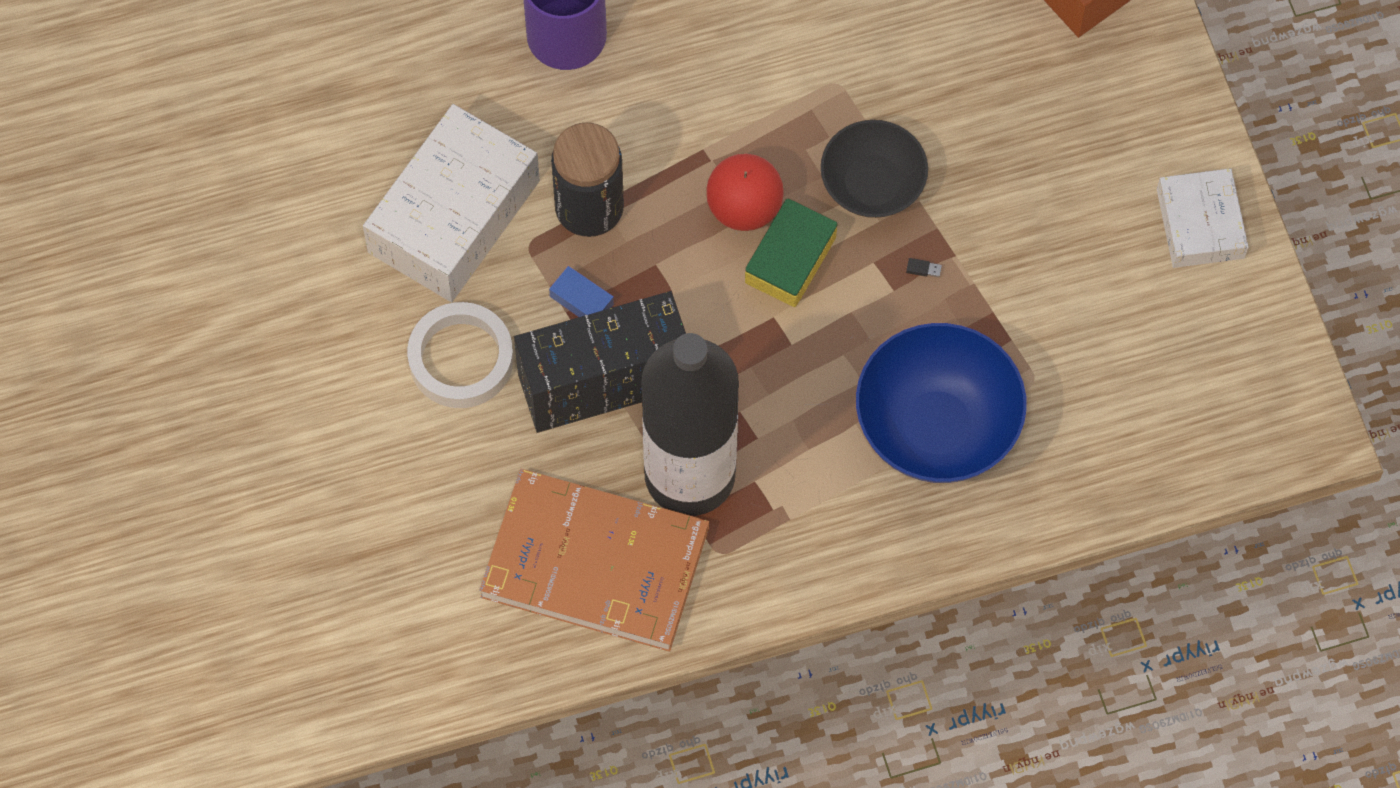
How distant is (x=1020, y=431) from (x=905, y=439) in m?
0.12

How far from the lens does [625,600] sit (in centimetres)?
345.3

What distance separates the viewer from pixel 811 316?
11.768ft

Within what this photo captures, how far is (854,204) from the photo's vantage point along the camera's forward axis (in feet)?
11.89

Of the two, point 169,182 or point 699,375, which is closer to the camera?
point 699,375

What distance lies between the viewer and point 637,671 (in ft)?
11.32

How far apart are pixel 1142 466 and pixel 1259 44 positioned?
1.27 metres

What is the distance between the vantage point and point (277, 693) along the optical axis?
3441mm

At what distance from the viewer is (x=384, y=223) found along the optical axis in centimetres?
355.1

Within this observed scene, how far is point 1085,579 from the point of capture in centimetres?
438.7

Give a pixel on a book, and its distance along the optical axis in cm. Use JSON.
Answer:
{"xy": [594, 559], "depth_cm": 346.8}

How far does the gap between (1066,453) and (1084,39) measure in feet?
1.48

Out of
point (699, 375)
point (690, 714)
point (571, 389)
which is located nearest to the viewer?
point (699, 375)

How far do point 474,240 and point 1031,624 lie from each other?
43.58 inches

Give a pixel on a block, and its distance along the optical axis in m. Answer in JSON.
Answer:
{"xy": [579, 294], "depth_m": 3.574}

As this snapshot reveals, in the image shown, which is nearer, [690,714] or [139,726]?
[139,726]

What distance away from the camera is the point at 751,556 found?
3494 mm

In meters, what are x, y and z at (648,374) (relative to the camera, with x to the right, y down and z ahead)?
(-0.046, -0.018, 3.299)

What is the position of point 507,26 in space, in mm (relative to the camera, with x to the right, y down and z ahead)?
(-195, -372, 3705)
